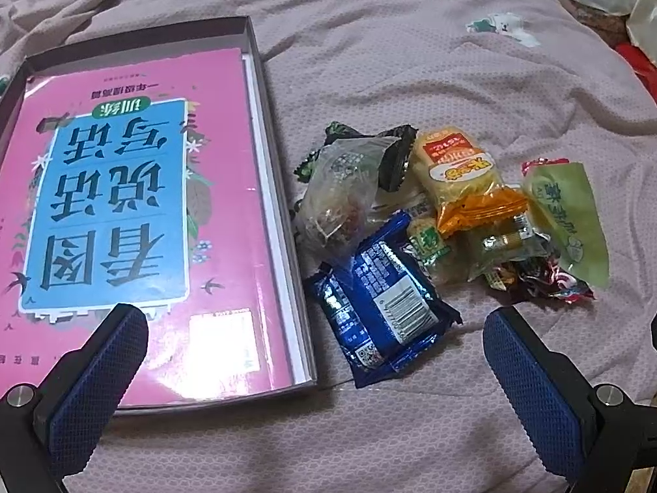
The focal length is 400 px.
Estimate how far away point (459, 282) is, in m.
0.223
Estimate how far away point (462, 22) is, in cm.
40.5
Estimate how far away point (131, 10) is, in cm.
39.0
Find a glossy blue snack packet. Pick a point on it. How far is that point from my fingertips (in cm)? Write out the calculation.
Where the fingertips would meet: pixel (318, 297), depth: about 13.1 cm
Glossy blue snack packet: pixel (384, 310), depth: about 18.6 cm
Forward = object depth - fingertip depth = 18.6 - 13.1 = 5.5 cm
Right of the fingertips: about 3.1 cm
Down from the fingertips: about 2.2 cm
Distance = sqrt(forward^2 + right^2 + down^2) = sqrt(5.5^2 + 3.1^2 + 2.2^2) = 6.7 cm
